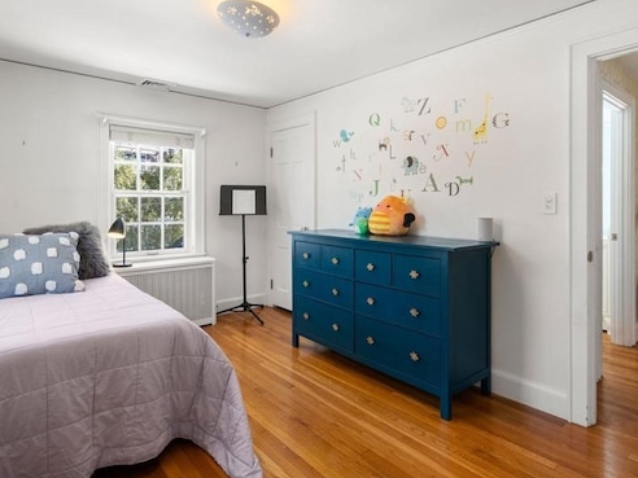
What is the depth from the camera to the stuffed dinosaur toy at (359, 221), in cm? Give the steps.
Edge pixels: (362, 206), (362, 235)
Physical span across the line of sight ≈ 22.7 cm
Span in the image = 235 - 206 = 29 px
Focal length ≈ 400 px
Depth = focal length * physical span / span in the image = 400 * 22.7 / 29 = 313.1 cm
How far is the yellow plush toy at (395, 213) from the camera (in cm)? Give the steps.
Edge pixels: (368, 217), (416, 217)
Physical span across the line of sight ≈ 34.8 cm
Span in the image = 416 - 368 = 48 px
Depth = focal length * physical span / span in the image = 400 * 34.8 / 48 = 290.0 cm
